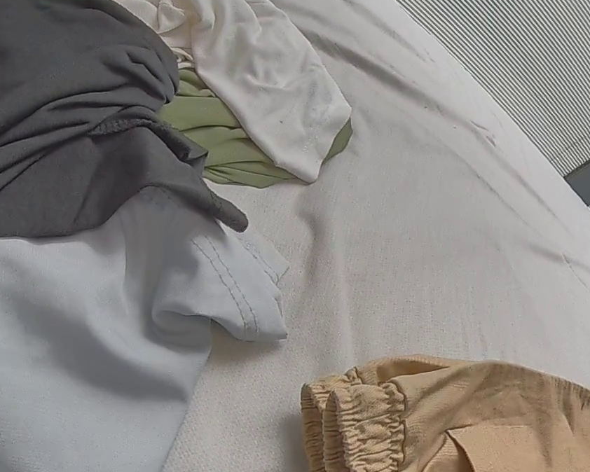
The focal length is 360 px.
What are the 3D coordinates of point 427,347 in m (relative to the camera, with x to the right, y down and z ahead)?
(0.097, 0.084, 0.254)

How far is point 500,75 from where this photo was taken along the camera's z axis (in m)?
1.04

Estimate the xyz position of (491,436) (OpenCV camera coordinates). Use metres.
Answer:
(0.120, 0.130, 0.186)

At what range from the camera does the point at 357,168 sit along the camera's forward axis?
339mm

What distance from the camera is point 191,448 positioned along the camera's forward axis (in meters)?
0.15

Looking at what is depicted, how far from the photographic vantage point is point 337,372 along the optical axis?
20.7 cm

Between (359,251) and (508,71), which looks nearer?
(359,251)

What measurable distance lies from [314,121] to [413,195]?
12.8cm

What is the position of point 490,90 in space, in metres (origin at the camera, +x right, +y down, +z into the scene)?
(0.609, -0.518, 1.076)

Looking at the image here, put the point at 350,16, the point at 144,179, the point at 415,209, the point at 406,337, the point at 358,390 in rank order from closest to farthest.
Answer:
the point at 358,390, the point at 144,179, the point at 406,337, the point at 415,209, the point at 350,16

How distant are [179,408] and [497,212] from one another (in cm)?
46.4

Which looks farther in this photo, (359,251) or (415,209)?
(415,209)

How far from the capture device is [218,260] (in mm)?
174

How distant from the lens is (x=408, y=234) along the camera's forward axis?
1.063ft

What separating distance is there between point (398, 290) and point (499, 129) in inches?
27.72

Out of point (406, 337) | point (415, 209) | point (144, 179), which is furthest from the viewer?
point (415, 209)

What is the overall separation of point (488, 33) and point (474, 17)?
6.6 centimetres

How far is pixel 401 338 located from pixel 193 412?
0.15 m

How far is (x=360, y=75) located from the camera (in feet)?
1.49

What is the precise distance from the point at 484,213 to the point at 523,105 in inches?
36.50

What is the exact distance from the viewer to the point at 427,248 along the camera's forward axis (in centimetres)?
32.6

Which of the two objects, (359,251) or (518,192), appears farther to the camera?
(518,192)

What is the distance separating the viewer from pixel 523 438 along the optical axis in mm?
207
